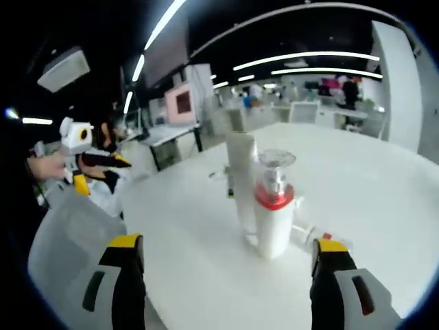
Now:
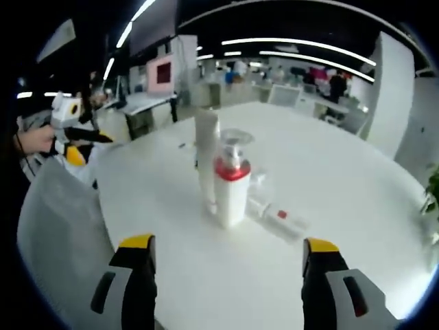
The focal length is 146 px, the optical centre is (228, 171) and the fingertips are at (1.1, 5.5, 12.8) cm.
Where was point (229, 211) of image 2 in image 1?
[272, 241]
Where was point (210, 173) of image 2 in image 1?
[250, 202]
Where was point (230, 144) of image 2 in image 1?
[272, 168]
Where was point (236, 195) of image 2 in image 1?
[280, 224]
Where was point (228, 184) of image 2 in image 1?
[272, 213]
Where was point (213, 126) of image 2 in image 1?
[249, 148]
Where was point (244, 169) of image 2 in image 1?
[288, 195]
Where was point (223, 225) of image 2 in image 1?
[265, 257]
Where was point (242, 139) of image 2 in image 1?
[284, 161]
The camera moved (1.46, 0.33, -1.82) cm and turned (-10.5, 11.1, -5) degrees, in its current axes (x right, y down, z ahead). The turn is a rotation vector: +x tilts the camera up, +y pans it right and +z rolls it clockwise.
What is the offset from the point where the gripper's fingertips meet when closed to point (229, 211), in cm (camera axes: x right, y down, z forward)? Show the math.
In image 1: (272, 241)
Lens distortion: too large to triangulate
Depth by eye: about 20.4 cm
Right of the camera = (x - centre x) * depth / focal length = (229 - 228) * 20.4 / 146 = 0.1 cm
Down from the camera = (y - centre y) * depth / focal length = (211 - 171) * 20.4 / 146 = 5.6 cm
From the fingertips = (right, down, depth) - fingertips = (0.1, 5.6, 20.4) - (1.1, 5.5, 12.8) = (-1.0, 0.1, 7.6) cm
Would the fingertips close on that exact spot? no
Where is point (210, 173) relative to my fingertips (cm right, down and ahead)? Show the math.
In image 1: (250, 202)
Lens distortion: small
Corrected for the turn = (250, 202) rotated by (10.5, -11.1, 5) degrees = (220, 175)
Shift in x = 220 - 210 = 10 px
Pixels from centre = 220 - 228 = -8 px
Depth = (focal length * move right - pixels from centre * move ahead) / shift = (146 * 1.46 - (-8) * (-1.82)) / 10 = (213.16 - 14.56) / 10 = 198.6 / 10 = 19.9 cm
Right of the camera = (x - centre x) * depth / focal length = (210 - 228) * 19.9 / 146 = -2.5 cm
Down from the camera = (y - centre y) * depth / focal length = (173 - 171) * 19.9 / 146 = 0.3 cm
From the fingertips = (right, down, depth) - fingertips = (-2.5, 0.3, 19.9) - (1.1, 5.5, 12.8) = (-3.6, -5.2, 7.1) cm
Would the fingertips close on that exact spot? no
